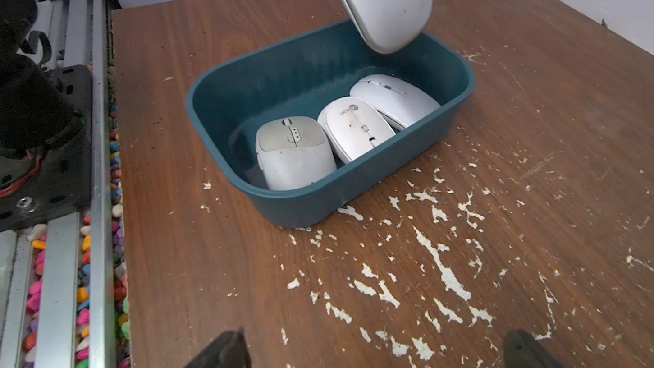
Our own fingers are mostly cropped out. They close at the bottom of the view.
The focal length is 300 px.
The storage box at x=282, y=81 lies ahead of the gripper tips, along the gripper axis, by 26 cm.
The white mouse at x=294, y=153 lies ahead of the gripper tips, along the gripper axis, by 17 cm.
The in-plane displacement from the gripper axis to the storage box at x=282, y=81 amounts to 9 cm left and 3 cm up.
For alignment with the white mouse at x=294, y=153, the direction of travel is left.
